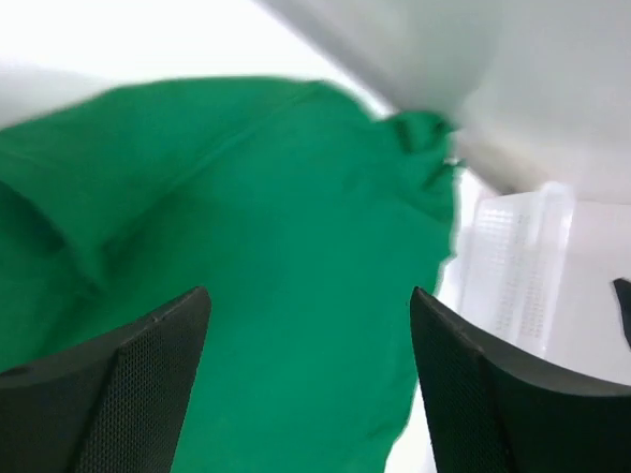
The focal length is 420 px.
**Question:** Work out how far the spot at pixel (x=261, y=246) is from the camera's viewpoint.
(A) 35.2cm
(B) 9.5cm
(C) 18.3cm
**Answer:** A

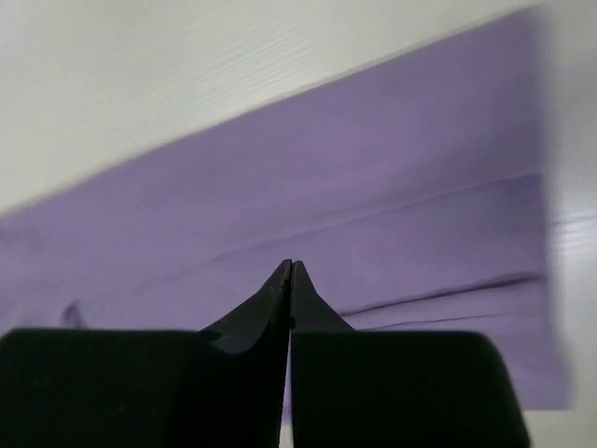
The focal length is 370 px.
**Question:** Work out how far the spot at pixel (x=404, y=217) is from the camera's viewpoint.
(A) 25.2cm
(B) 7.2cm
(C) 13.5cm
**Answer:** A

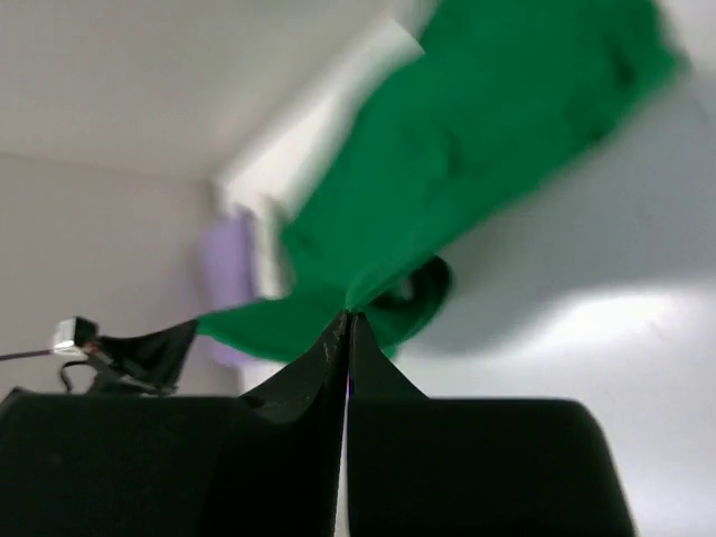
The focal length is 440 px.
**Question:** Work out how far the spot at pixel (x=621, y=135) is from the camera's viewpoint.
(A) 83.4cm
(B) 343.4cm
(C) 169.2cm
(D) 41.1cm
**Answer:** D

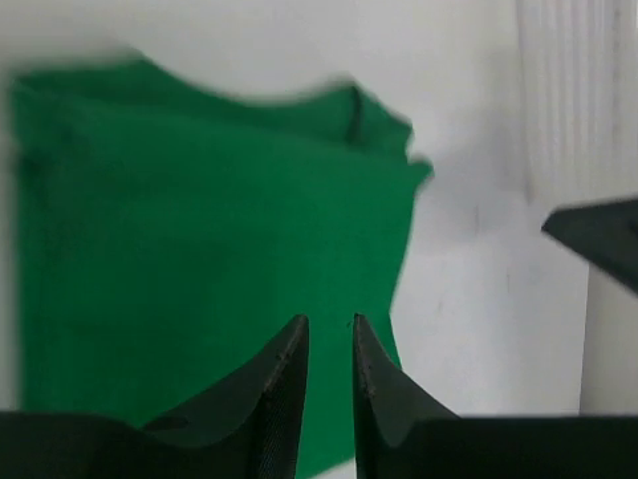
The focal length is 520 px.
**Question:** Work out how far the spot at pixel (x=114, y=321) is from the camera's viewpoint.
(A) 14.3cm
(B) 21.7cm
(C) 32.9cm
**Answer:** B

